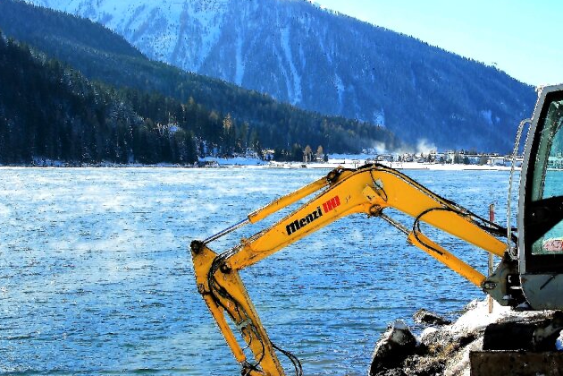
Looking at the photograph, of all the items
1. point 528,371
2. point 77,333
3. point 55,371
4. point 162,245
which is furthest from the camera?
point 162,245

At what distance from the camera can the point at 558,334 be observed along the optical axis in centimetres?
919

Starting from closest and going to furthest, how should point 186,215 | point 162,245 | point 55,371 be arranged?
point 55,371 < point 162,245 < point 186,215

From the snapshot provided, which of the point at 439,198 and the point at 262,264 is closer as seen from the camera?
the point at 439,198

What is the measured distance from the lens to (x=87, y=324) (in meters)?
21.2

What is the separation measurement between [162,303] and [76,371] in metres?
7.40

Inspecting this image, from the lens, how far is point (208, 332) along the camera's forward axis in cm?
2004

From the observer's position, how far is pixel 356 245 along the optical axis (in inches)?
1600

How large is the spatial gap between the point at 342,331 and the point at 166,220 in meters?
34.1

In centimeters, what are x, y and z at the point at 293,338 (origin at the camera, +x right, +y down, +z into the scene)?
(28, 346, 1950)

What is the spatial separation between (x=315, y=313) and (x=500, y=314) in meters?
7.91

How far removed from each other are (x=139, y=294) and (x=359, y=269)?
31.7ft

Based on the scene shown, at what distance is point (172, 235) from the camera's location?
44588 mm

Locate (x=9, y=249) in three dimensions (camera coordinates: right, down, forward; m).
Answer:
(-12.02, 2.71, 38.41)

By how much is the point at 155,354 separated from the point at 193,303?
610cm

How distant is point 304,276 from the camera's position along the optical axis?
29892mm

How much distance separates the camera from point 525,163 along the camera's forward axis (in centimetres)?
903

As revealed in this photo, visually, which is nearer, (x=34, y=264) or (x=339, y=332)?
(x=339, y=332)

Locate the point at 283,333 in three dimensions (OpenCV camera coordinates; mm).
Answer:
(56, 3434, 20091)

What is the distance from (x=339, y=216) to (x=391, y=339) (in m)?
5.44

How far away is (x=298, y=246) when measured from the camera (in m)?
40.3

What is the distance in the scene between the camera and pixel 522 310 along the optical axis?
31.4ft

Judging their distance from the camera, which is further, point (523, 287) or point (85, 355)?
point (85, 355)
